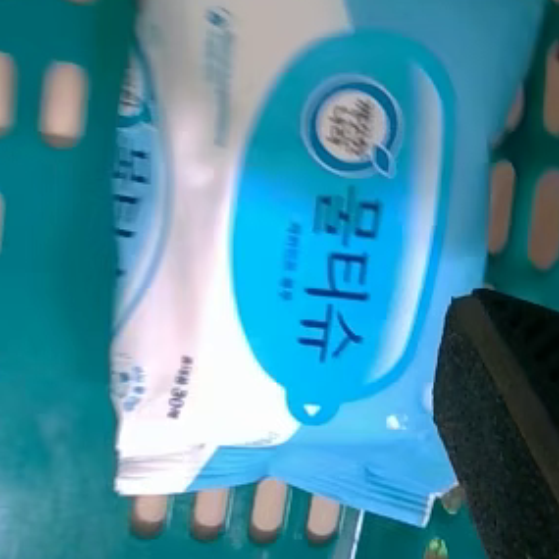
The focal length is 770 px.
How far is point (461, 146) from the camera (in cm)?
16.4
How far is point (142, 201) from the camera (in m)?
0.171
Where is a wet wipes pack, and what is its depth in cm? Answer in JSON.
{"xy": [328, 59], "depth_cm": 15.8}
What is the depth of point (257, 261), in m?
0.164
